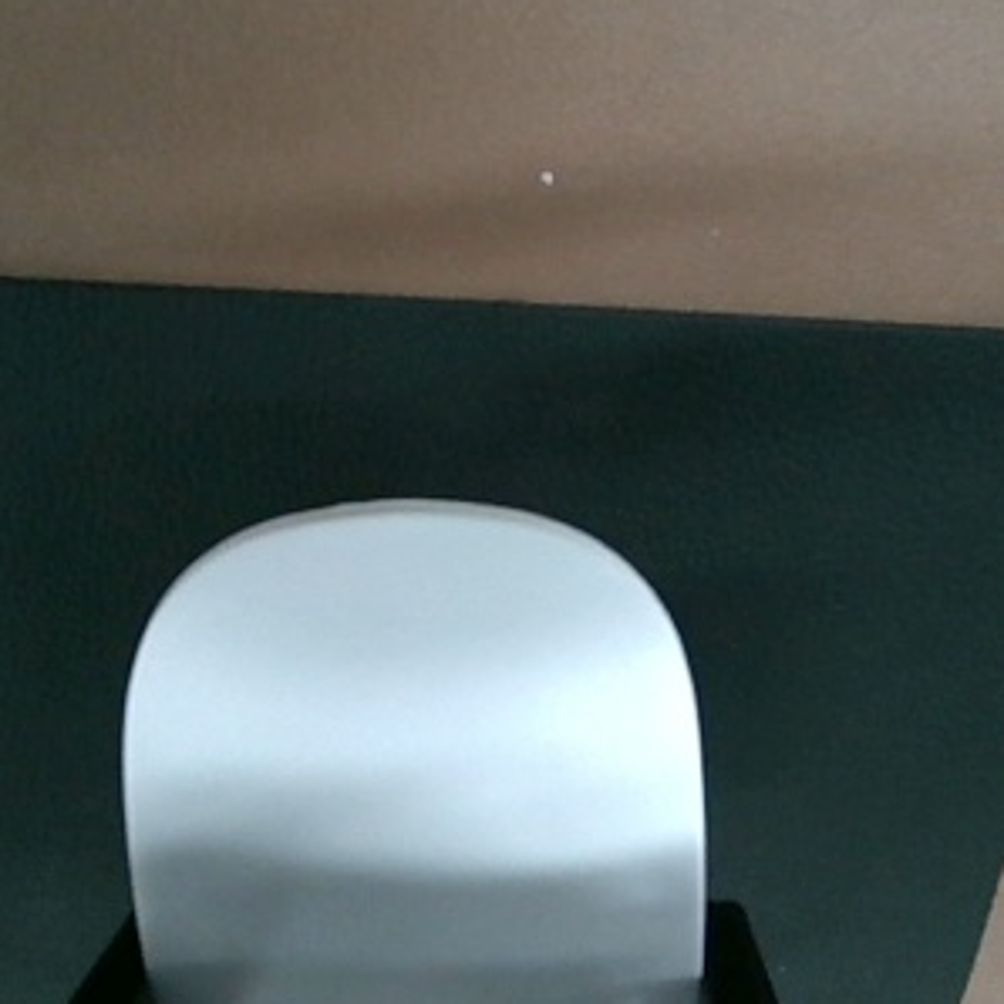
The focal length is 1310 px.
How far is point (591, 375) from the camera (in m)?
0.171
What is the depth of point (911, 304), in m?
0.169
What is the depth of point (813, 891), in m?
0.215
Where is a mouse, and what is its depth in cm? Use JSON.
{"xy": [416, 860], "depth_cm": 13.7}
